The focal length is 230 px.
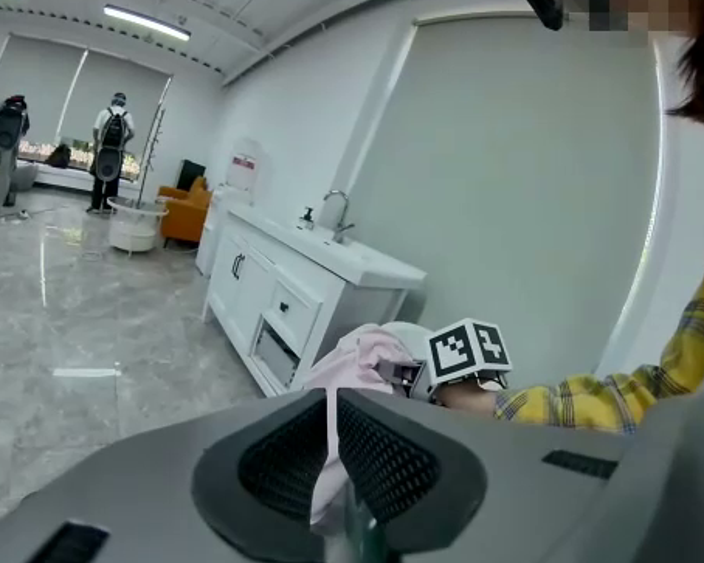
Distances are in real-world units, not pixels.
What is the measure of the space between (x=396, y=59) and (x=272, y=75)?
1855 millimetres

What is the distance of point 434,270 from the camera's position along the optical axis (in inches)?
44.66

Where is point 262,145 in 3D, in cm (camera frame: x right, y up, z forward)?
(-88.1, 138.3, 204.9)

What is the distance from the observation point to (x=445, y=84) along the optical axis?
109.0 centimetres

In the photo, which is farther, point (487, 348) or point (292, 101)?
point (292, 101)

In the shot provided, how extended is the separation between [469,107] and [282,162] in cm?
142.7

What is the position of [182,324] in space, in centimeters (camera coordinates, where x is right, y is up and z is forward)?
(-104.0, -27.7, 122.4)

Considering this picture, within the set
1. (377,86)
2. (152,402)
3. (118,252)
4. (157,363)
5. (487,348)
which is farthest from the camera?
(118,252)

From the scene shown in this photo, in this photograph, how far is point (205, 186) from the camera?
310.3cm

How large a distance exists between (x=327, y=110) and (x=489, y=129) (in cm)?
110.7

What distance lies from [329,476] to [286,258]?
0.674 m

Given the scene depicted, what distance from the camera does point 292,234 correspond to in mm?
799

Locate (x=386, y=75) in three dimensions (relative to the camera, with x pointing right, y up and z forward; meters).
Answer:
(0.262, 1.383, 1.264)

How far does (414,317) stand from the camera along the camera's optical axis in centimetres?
118.2

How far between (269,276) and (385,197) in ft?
2.743

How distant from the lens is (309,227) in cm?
138.5

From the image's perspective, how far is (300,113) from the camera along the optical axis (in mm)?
1692

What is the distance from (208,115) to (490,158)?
469.4 cm

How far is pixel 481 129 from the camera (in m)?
0.988

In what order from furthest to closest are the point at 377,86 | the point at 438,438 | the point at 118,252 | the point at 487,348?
1. the point at 118,252
2. the point at 377,86
3. the point at 487,348
4. the point at 438,438

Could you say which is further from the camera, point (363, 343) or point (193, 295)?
point (193, 295)

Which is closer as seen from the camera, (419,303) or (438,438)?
(438,438)

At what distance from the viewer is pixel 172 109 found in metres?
2.807
